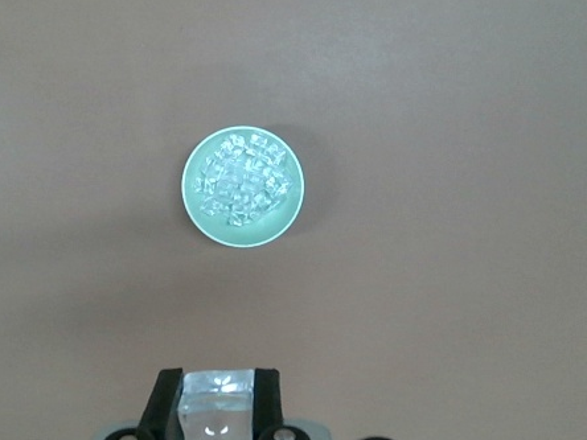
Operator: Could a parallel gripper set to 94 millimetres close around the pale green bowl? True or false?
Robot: False
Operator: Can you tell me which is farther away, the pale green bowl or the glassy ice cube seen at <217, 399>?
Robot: The pale green bowl
